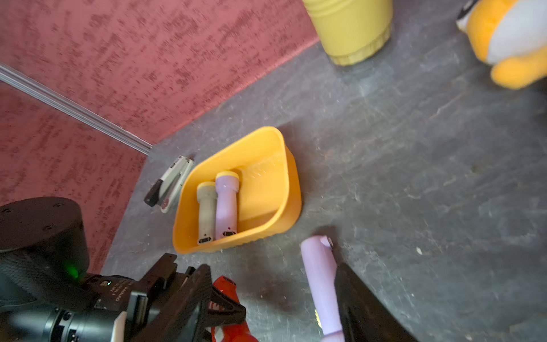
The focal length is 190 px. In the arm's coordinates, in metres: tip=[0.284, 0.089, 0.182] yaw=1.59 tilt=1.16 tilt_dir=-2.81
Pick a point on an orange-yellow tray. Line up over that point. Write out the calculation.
Orange-yellow tray: at (267, 138)
Going straight down, the gripper lands at: (362, 295)
Gap right in the picture ≈ -0.090 m
Gap up in the picture ≈ 0.216 m
Picture right, in the arm's axes = (cos(yaw), sin(yaw)) = (cos(1.59), sin(1.59)) = (-0.019, 1.000)
Picture up, in the arm's axes = (-sin(yaw), cos(yaw)) = (-1.000, -0.019)
Move = gap right · picture right + gap up · picture up = -0.090 · (-0.019, 1.000) + 0.216 · (-1.000, -0.019) = (-0.214, -0.094) m
Goal = tip + move = (0.284, 0.089) + (-0.214, -0.094) = (0.070, -0.005) m
Length of the move = √((-0.214)² + (-0.094)²) = 0.234 m
Lined up already (within 0.02 m)? 0.234 ≥ 0.02, so no
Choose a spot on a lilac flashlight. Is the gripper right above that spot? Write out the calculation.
Lilac flashlight: at (226, 204)
Going straight down, the gripper lands at: (362, 295)
Gap right in the picture ≈ -0.189 m
Gap up in the picture ≈ 0.132 m
Picture right, in the arm's axes = (cos(yaw), sin(yaw)) = (cos(1.59), sin(1.59)) = (-0.019, 1.000)
Picture up, in the arm's axes = (-sin(yaw), cos(yaw)) = (-1.000, -0.019)
Move = gap right · picture right + gap up · picture up = -0.189 · (-0.019, 1.000) + 0.132 · (-1.000, -0.019) = (-0.128, -0.192) m
Goal = tip + move = (0.284, 0.089) + (-0.128, -0.192) = (0.156, -0.103) m
Length of the move = √((-0.128)² + (-0.192)²) = 0.231 m
Lined up (within 0.02 m)? 0.231 ≥ 0.02, so no
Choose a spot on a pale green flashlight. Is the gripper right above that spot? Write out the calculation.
Pale green flashlight: at (206, 207)
Going straight down, the gripper lands at: (362, 295)
Gap right in the picture ≈ -0.240 m
Gap up in the picture ≈ 0.137 m
Picture right, in the arm's axes = (cos(yaw), sin(yaw)) = (cos(1.59), sin(1.59)) = (-0.019, 1.000)
Picture up, in the arm's axes = (-sin(yaw), cos(yaw)) = (-1.000, -0.019)
Move = gap right · picture right + gap up · picture up = -0.240 · (-0.019, 1.000) + 0.137 · (-1.000, -0.019) = (-0.132, -0.243) m
Goal = tip + move = (0.284, 0.089) + (-0.132, -0.243) = (0.152, -0.154) m
Length of the move = √((-0.132)² + (-0.243)²) = 0.277 m
Lined up (within 0.02 m)? 0.277 ≥ 0.02, so no
